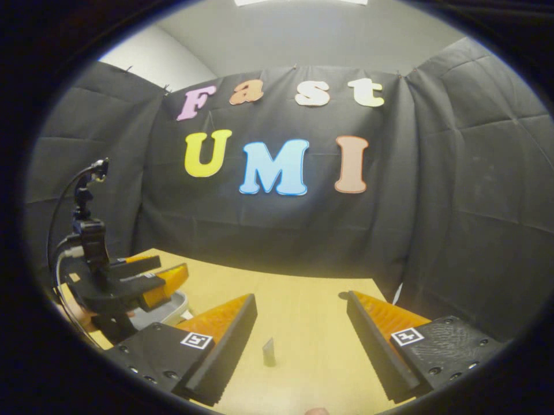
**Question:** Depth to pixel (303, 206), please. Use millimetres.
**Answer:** 833

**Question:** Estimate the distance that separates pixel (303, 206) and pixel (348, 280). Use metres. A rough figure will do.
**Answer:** 0.42

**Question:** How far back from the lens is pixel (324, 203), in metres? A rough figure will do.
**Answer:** 0.81

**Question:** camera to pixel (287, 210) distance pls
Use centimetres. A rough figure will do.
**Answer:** 85

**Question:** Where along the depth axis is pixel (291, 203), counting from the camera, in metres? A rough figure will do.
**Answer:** 0.85

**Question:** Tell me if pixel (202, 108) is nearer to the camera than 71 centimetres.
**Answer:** No.

